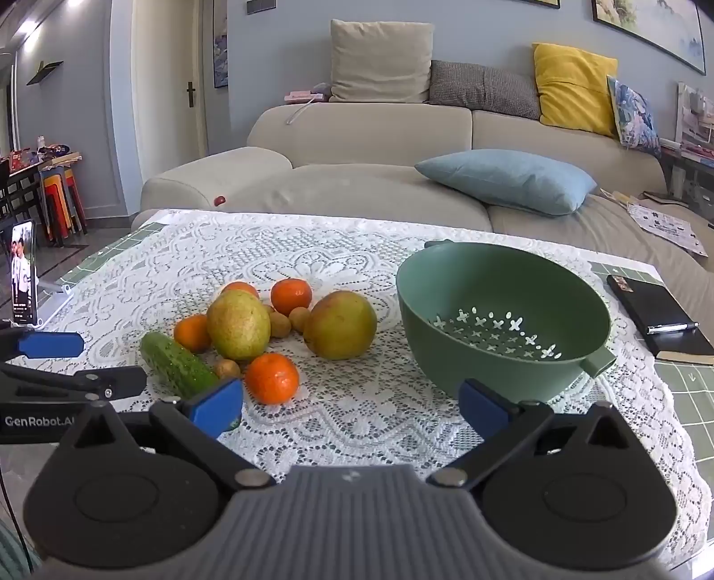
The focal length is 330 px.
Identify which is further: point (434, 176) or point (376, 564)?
point (434, 176)

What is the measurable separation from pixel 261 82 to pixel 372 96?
62.7cm

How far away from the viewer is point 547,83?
105.9 centimetres

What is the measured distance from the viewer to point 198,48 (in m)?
2.212

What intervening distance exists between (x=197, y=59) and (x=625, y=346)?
11.241 feet

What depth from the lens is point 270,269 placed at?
481 mm

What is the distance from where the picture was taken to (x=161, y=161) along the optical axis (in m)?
2.310

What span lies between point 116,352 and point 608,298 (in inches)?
26.48

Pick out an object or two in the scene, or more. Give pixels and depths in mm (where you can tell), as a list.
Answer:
- pen [670, 328]
- green colander [445, 358]: 224 mm
- white lace cloth [348, 429]

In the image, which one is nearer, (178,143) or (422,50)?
(422,50)

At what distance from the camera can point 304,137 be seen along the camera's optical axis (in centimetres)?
133.4

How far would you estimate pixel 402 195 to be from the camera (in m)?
0.802

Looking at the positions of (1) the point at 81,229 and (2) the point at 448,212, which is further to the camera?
(1) the point at 81,229

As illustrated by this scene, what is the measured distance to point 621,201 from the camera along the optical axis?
2.948ft

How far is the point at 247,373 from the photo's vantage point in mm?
257

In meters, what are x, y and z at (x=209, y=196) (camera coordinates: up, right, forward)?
(0.276, -0.430, 0.895)

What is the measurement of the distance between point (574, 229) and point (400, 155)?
0.790 meters

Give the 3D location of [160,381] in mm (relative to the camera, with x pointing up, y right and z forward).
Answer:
(-88, -191, 278)
